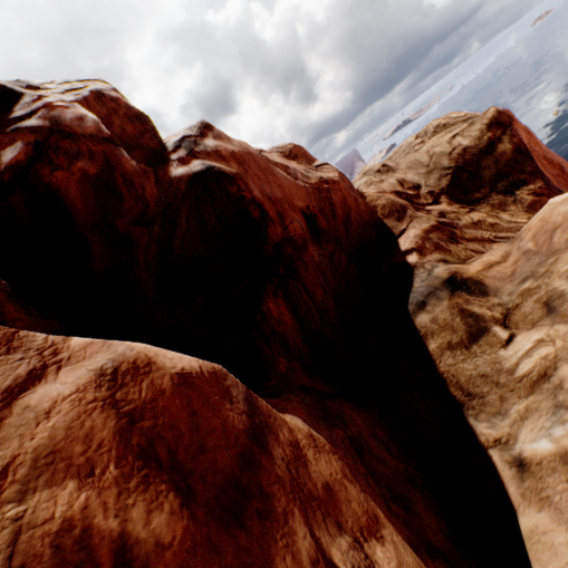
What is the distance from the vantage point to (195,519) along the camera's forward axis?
262cm

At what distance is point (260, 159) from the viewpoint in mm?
9273

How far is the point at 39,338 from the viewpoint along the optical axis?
139 inches

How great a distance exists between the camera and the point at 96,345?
3.51 meters

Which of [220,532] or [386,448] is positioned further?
[386,448]

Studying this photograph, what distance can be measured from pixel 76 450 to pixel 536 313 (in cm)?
669

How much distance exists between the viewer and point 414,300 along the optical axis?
8.12m

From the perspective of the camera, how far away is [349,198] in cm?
1183

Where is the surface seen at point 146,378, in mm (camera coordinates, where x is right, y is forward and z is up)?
(-1192, 3286, -828)

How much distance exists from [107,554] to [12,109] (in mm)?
7303

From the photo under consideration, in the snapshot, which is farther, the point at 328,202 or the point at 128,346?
the point at 328,202

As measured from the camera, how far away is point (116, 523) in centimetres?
238

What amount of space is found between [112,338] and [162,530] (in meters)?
4.68

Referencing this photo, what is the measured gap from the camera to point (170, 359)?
362cm

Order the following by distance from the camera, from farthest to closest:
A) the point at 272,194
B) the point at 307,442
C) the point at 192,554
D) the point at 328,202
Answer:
the point at 328,202, the point at 272,194, the point at 307,442, the point at 192,554

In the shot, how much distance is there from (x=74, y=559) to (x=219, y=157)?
291 inches

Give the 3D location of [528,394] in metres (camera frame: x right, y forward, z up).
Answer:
(3.62, 5.05, -1.62)

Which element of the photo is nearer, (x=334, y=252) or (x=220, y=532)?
(x=220, y=532)

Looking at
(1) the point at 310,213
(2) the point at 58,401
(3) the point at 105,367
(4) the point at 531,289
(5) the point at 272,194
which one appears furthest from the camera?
(1) the point at 310,213

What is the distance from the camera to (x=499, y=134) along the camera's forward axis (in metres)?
12.8

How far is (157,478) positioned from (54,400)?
104 centimetres

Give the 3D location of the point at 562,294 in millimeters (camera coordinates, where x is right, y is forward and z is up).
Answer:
(4560, 5484, -159)

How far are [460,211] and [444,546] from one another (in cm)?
1088
